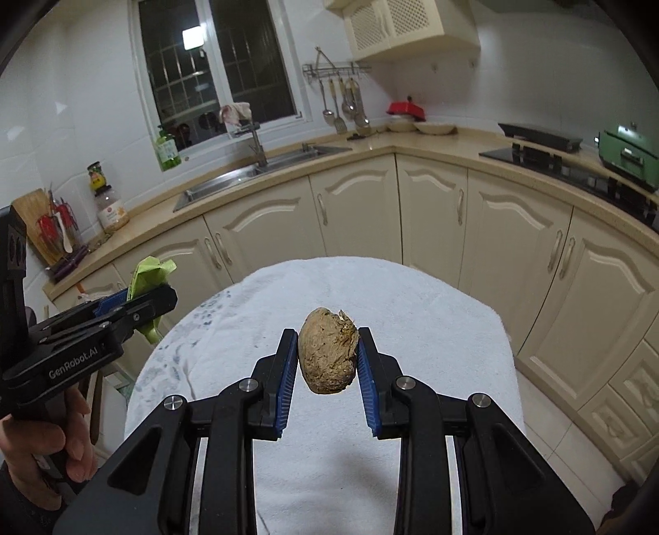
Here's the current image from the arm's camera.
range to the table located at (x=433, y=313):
315 millimetres.
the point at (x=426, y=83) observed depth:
1081 millimetres.
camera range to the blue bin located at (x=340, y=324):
Not in frame.
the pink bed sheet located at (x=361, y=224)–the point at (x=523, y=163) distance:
Pink bed sheet not found.
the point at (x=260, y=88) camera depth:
1121 millimetres.
